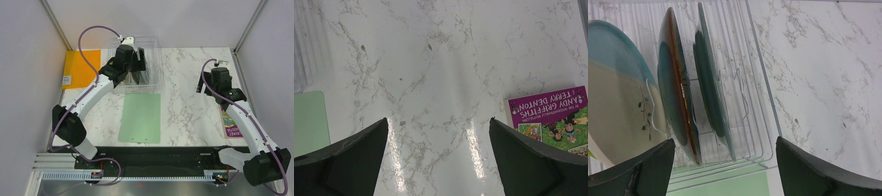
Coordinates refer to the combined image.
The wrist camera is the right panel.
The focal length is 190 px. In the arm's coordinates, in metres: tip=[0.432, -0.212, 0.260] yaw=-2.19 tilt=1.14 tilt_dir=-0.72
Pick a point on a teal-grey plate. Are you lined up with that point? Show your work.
Teal-grey plate: at (711, 84)
Spot straight below the gripper: (699, 159)
Gap right in the image ~ -0.006 m, after correcting for the viewing angle (in raw pixels, the point is right of the landing spot)
Gap up in the image ~ 0.062 m
Image right, in the arm's axes = (cos(yaw), sin(yaw)) = (cos(-2.19), sin(-2.19)) = (-0.580, -0.814)
Image up, in the arm's axes = (-sin(yaw), cos(yaw)) = (0.814, -0.580)
Move = gap right * image right + gap up * image up = -0.006 * (-0.580, -0.814) + 0.062 * (0.814, -0.580) = (0.054, -0.031) m
Goal = tip + move = (0.432, -0.212) + (0.054, -0.031) = (0.486, -0.243) m
Length of the move = sqrt(0.054**2 + (-0.031)**2) = 0.062 m
Lined up (within 0.02 m)? 0.062 >= 0.02, so no
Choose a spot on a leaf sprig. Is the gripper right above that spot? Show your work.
Leaf sprig: at (643, 104)
Spot straight below the gripper: (699, 159)
Gap right in the image ~ -0.099 m
Gap up in the image ~ 0.083 m
Image right, in the arm's axes = (cos(yaw), sin(yaw)) = (cos(-2.19), sin(-2.19)) = (-0.580, -0.814)
Image up, in the arm's axes = (-sin(yaw), cos(yaw)) = (0.814, -0.580)
Move = gap right * image right + gap up * image up = -0.099 * (-0.580, -0.814) + 0.083 * (0.814, -0.580) = (0.125, 0.032) m
Goal = tip + move = (0.432, -0.212) + (0.125, 0.032) = (0.557, -0.180) m
Length of the move = sqrt(0.125**2 + 0.032**2) = 0.129 m
Lined up (within 0.02 m)? 0.129 >= 0.02, so no
